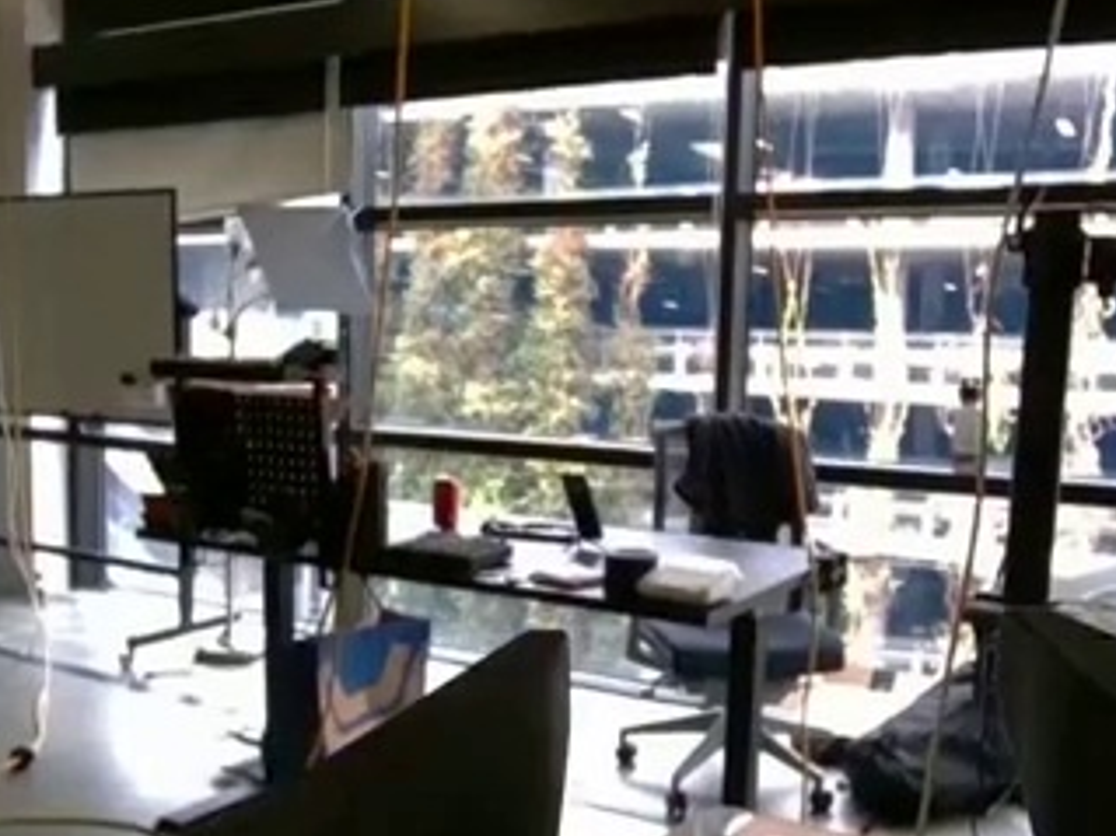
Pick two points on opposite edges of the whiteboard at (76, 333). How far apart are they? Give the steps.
True size ~ 73.1 cm
Edge pixels: (76, 194), (76, 414)
Apparent size = 414 - 194 = 220 px
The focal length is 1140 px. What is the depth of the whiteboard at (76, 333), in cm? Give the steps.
Depth = focal length * true size / apparent size = 1140 * 73.1 / 220 = 378.8 cm
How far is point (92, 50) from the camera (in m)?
4.485
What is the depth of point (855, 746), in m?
3.064
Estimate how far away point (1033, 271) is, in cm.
111.2
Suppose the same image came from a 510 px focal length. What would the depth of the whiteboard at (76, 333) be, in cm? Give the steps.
Depth = focal length * true size / apparent size = 510 * 73.1 / 220 = 169.5 cm
